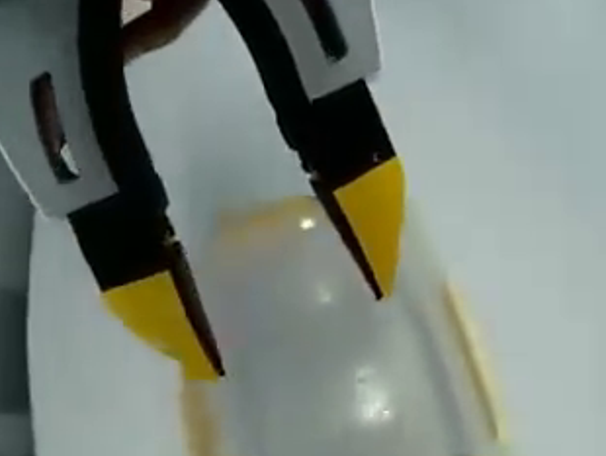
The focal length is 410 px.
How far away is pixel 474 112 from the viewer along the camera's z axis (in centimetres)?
28.7

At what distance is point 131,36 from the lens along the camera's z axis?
11.7cm

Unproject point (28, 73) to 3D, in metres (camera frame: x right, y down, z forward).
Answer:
(-0.063, -0.036, 0.074)

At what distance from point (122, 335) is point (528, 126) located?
0.321 meters

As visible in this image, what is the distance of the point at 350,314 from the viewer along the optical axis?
22.4cm

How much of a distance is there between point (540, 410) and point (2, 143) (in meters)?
0.252

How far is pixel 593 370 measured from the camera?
183 mm

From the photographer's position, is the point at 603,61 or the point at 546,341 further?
the point at 603,61

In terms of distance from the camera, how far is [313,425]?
0.642ft

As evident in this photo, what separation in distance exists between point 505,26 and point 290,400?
38.6 centimetres

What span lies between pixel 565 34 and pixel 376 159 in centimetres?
39.0

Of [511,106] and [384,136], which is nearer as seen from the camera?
[384,136]

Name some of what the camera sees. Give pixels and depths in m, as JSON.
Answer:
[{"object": "yellow latch", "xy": [476, 343], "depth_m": 0.204}, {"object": "container", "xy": [343, 392], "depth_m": 0.203}]

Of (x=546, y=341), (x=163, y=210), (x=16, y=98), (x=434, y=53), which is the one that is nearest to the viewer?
(x=16, y=98)

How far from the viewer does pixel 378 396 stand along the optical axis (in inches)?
7.84

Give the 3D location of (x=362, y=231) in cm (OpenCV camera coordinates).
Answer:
(1.6, 0.1, 11.3)

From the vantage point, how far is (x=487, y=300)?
8.48 inches

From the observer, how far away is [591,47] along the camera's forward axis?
1.061ft
